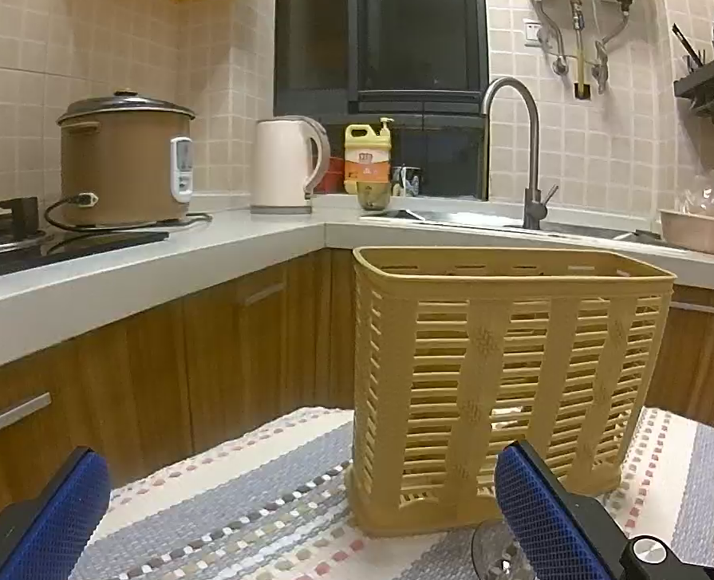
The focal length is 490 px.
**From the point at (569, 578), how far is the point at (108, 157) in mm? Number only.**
863

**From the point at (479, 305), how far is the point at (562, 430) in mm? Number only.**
100

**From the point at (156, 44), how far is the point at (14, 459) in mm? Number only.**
1261

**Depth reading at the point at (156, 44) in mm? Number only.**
1198

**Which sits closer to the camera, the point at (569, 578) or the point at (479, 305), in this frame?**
point at (569, 578)

